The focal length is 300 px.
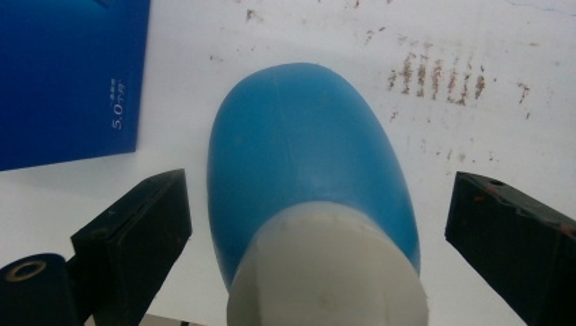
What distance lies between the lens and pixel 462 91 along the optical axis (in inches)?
8.68

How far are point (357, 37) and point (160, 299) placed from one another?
26.6 cm

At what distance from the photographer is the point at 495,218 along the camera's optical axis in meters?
0.077

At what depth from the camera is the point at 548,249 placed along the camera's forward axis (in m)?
0.063

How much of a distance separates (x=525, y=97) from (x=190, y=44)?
0.838 feet

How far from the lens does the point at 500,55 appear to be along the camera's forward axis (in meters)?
0.216

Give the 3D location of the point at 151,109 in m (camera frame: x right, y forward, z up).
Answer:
(-0.106, 0.229, 0.042)

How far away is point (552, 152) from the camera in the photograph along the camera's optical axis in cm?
22.4

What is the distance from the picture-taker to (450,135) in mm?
225

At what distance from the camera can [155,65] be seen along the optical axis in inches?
8.86

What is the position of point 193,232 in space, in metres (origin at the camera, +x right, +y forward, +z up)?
(-0.077, 0.242, -0.057)

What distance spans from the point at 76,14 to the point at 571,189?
35.4 centimetres

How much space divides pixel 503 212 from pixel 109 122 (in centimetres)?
21.3

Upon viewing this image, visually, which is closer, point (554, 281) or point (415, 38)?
point (554, 281)

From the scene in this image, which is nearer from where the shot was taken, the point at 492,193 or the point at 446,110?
the point at 492,193

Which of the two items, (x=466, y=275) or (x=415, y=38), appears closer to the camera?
(x=415, y=38)

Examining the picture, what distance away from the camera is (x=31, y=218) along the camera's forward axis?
9.57 inches
